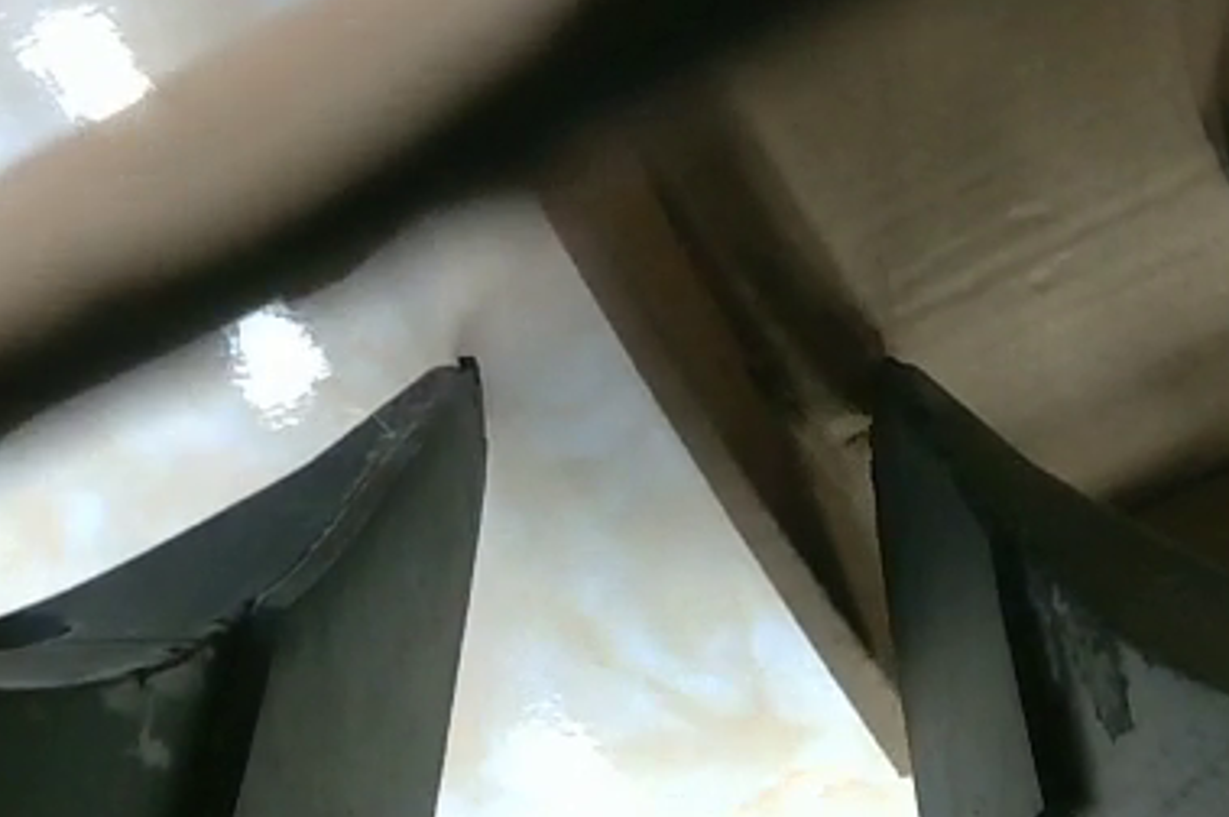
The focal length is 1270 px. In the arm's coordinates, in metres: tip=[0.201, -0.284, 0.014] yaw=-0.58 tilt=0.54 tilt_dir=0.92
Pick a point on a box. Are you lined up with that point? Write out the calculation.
Box: at (595, 1)
Going straight down, the gripper lands at: (678, 376)
Error right in the image ≈ -0.009 m
Error up in the image ≈ 0.046 m
Image right, in the arm's axes = (cos(yaw), sin(yaw)) = (cos(-0.58), sin(-0.58)) = (0.836, -0.548)
Image up, in the arm's axes = (-sin(yaw), cos(yaw)) = (0.548, 0.836)
Move = error right * image right + error up * image up = -0.009 * (0.836, -0.548) + 0.046 * (0.548, 0.836) = (0.018, 0.043) m
Target = tip + move = (0.201, -0.284) + (0.018, 0.043) = (0.219, -0.241) m
Distance to move = sqrt(0.018^2 + 0.043^2) = 0.047 m
Lined up (within 0.02 m)? 0.047 >= 0.02, so no
